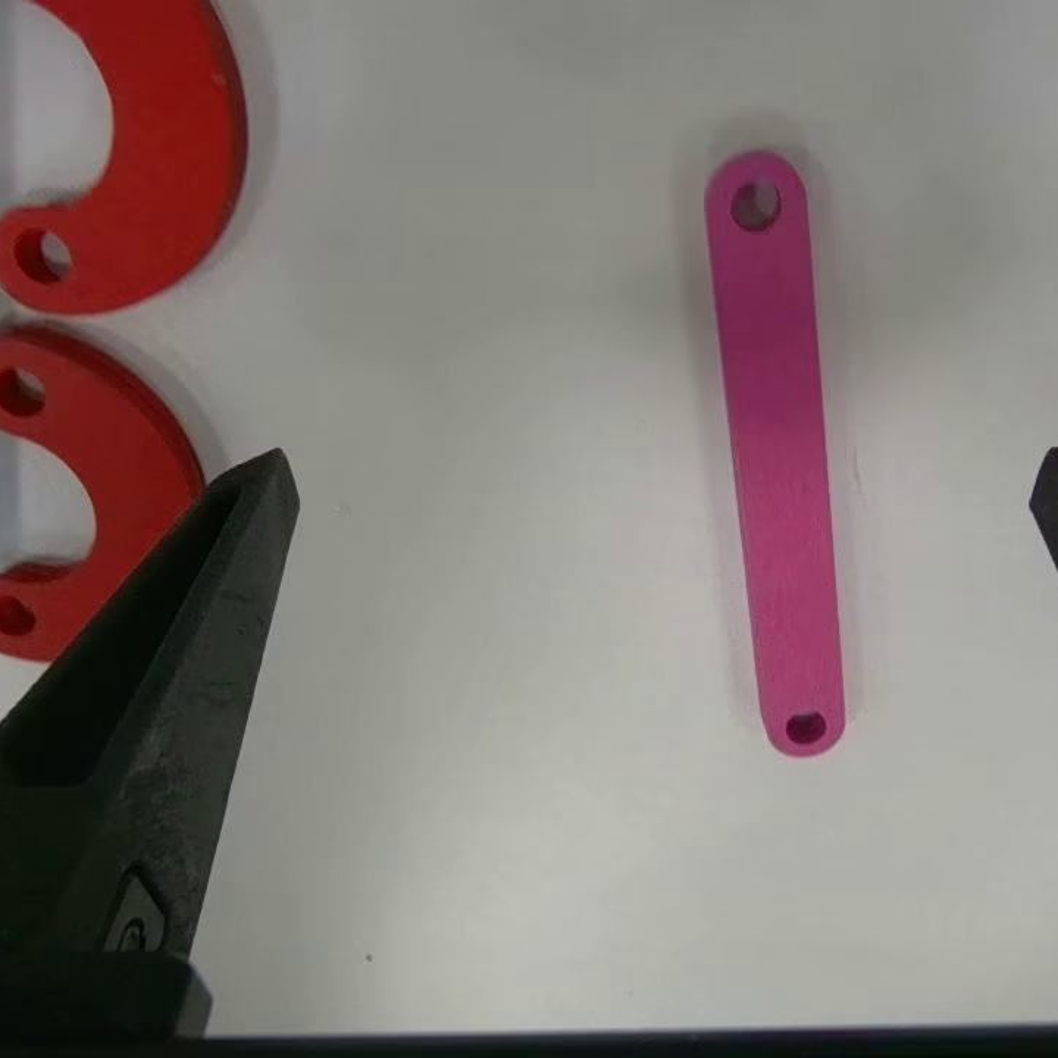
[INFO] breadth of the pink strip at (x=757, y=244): 1.8 centimetres
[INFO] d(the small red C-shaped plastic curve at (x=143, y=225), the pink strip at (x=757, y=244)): 10.9 centimetres
